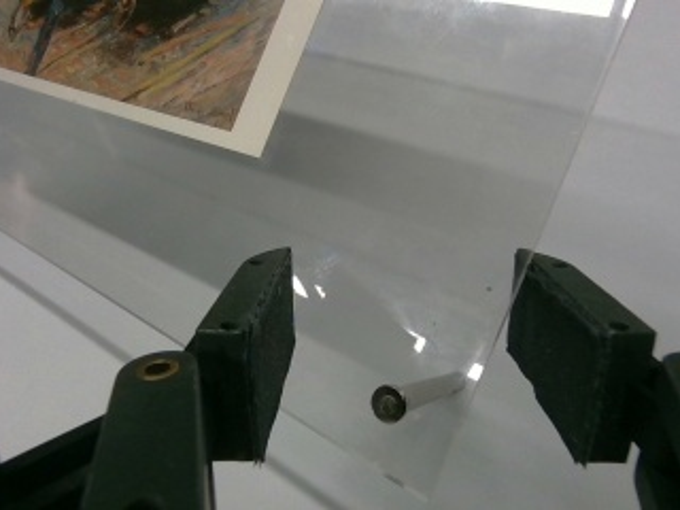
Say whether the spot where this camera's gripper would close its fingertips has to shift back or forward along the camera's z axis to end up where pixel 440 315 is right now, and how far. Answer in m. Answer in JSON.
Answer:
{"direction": "forward", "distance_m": 0.057}

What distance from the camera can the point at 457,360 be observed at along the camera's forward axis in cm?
15.7

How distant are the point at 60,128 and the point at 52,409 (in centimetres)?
18.7

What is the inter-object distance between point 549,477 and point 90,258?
206 mm

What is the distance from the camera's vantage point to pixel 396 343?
16.5 cm

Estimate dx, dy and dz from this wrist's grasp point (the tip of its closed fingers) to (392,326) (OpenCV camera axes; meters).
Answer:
(0.004, 0.020, 0.058)

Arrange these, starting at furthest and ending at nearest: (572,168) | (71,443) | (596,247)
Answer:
(572,168) → (596,247) → (71,443)

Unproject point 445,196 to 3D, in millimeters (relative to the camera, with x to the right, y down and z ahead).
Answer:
(47, -26, 202)

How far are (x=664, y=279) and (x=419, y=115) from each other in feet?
0.445

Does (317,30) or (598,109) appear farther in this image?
(317,30)

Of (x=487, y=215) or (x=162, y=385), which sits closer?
(x=162, y=385)

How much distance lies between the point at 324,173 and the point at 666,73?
0.183 metres

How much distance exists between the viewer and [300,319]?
17.9cm

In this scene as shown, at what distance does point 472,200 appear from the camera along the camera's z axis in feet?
0.651

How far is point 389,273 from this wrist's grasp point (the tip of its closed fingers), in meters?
0.072

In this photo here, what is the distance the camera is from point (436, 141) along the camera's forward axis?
22.4 cm

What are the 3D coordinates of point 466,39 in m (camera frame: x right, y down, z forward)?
(0.076, -0.130, 0.273)

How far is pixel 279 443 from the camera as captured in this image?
15.2 centimetres

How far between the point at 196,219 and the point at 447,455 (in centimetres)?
15.1

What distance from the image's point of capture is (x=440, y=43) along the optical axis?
27.5cm

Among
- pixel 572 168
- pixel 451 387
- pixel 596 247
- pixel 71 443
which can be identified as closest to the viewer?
pixel 71 443

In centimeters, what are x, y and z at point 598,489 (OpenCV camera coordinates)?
(7.4, 6.7, 12.7)

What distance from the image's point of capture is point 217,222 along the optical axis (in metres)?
0.218

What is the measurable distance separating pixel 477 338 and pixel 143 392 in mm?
123

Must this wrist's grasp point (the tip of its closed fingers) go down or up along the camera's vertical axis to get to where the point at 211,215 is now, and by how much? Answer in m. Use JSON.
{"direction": "up", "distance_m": 0.025}

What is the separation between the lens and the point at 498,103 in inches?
9.20

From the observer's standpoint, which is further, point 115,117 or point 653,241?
point 115,117
